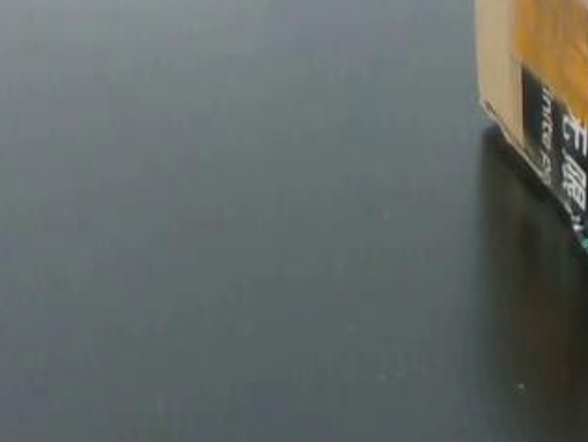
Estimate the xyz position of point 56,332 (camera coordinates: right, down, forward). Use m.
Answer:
(-0.071, 0.034, 0.343)

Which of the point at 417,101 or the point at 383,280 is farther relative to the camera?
the point at 417,101

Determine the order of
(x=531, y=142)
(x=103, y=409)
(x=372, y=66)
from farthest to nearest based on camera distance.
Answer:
1. (x=372, y=66)
2. (x=531, y=142)
3. (x=103, y=409)

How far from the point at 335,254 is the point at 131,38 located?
182 mm

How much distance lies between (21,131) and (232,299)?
14.0 cm

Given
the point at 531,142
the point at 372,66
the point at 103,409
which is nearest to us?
the point at 103,409

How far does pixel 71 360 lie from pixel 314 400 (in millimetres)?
74

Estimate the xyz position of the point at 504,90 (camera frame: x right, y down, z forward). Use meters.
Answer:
(0.072, -0.045, 0.387)

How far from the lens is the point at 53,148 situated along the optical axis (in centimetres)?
42.9

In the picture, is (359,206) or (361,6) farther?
(361,6)

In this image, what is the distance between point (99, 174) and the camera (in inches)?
16.19

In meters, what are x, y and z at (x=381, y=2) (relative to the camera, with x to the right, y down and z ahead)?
(0.038, -0.093, 0.495)

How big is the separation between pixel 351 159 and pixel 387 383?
113 mm

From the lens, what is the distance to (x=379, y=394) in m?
0.305

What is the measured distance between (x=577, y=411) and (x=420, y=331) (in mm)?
53

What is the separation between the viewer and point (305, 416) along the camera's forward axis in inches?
11.88

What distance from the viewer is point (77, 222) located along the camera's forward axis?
38.8 centimetres

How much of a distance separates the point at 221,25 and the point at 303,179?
5.00 inches

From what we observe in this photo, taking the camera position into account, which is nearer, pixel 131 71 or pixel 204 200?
pixel 204 200

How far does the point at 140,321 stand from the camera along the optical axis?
342mm

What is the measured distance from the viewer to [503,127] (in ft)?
1.298

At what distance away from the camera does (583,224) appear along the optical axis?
34.2 cm

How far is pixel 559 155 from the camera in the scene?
0.349m
